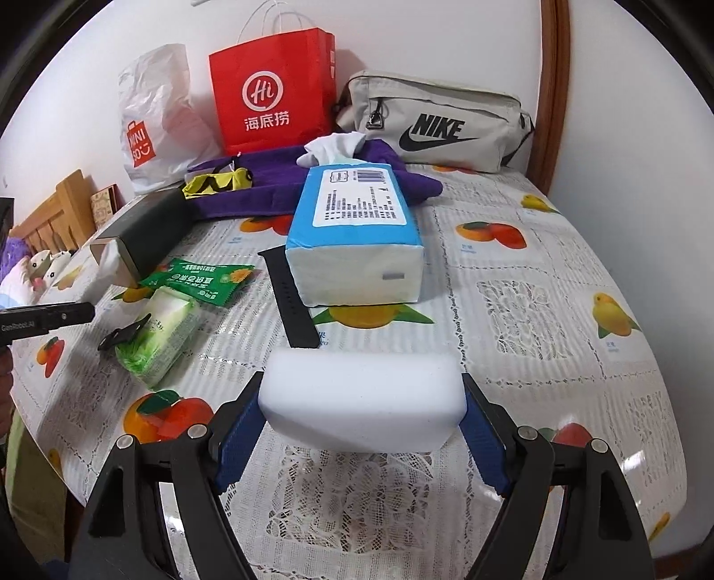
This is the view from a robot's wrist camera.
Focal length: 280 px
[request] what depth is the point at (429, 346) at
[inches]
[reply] 7.0
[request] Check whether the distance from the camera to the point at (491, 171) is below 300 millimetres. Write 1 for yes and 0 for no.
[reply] 0
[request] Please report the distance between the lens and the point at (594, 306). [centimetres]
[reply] 19.9
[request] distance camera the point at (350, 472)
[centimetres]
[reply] 12.0
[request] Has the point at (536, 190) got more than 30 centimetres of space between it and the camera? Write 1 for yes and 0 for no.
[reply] 1
